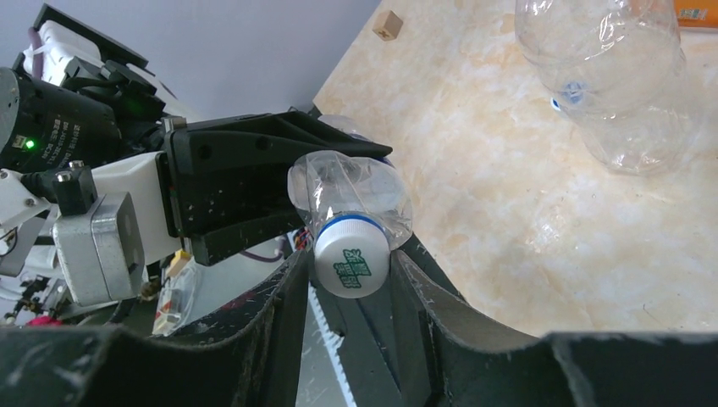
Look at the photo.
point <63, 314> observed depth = 240.7 cm
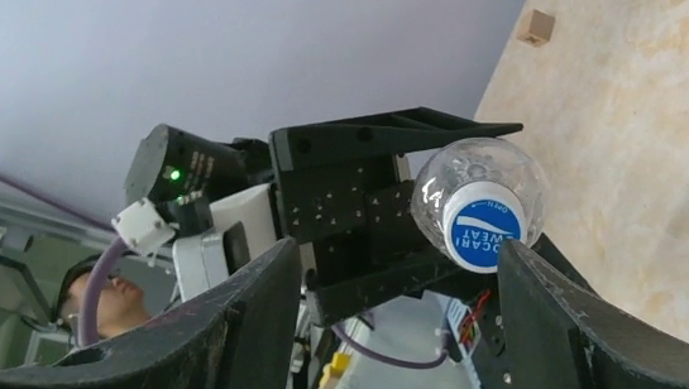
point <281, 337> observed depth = 12.4 cm
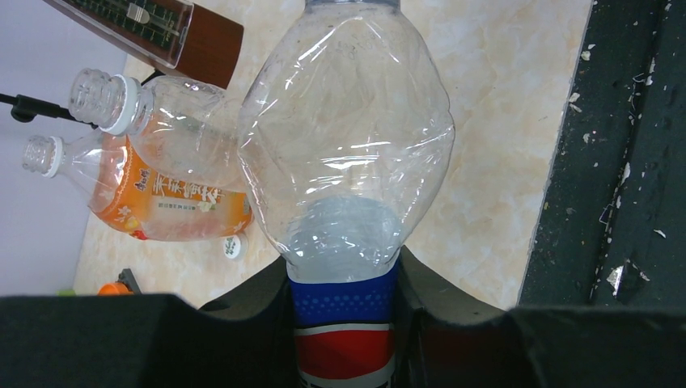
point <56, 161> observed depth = 25.2 cm
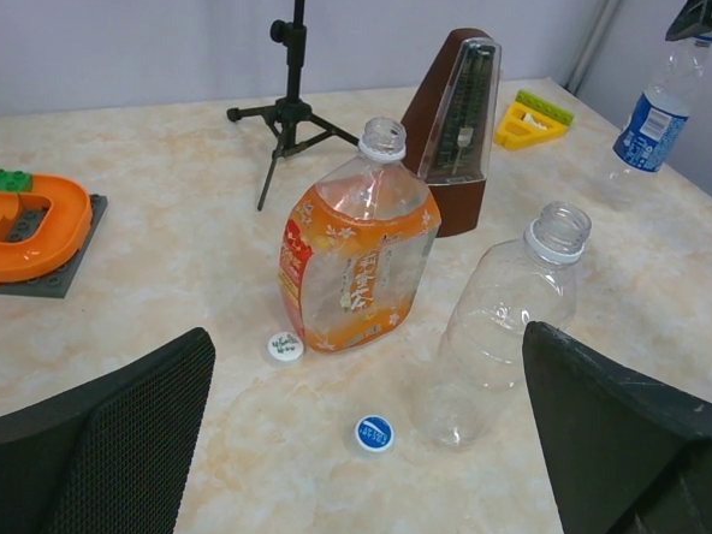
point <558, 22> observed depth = 87.5 cm
